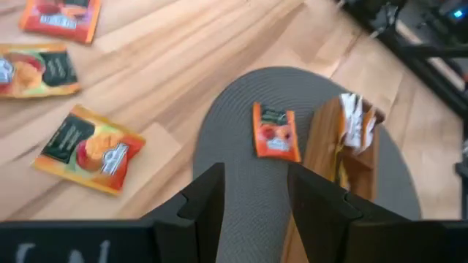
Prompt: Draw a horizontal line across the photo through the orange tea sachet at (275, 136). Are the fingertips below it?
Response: Yes.

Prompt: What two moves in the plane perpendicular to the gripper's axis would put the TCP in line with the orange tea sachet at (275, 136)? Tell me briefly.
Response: Shift 41mm to the right and 53mm down.

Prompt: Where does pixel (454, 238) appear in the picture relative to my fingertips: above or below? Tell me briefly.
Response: Pixel (454, 238) appears below the fingertips in the picture.

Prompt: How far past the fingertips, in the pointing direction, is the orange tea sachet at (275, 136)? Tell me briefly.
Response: About 193mm along the axis.

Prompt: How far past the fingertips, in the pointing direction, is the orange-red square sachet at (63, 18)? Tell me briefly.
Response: About 191mm along the axis.

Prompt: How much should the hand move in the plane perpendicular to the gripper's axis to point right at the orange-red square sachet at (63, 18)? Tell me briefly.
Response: Jog 202mm to the left and 87mm up.

